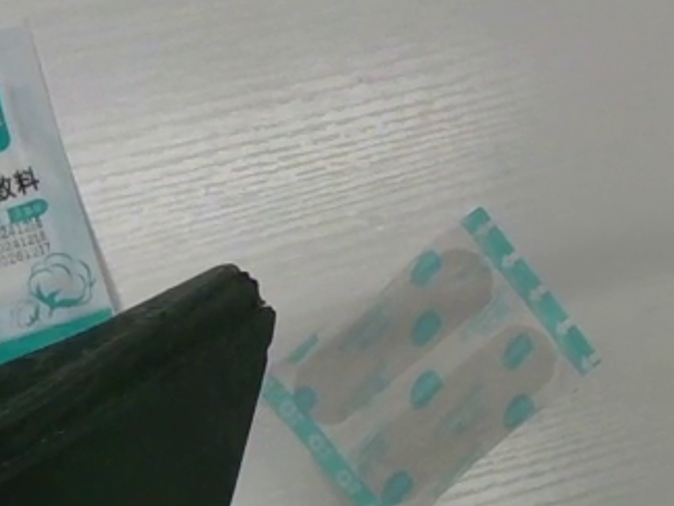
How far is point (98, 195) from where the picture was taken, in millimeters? Roughly 291 mm
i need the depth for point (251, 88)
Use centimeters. Roughly 28.9 cm
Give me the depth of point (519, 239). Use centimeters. Roughly 28.6 cm
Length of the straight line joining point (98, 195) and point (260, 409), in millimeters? Roughly 80 mm
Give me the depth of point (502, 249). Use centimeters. Roughly 28.6 cm
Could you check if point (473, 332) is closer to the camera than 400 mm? Yes
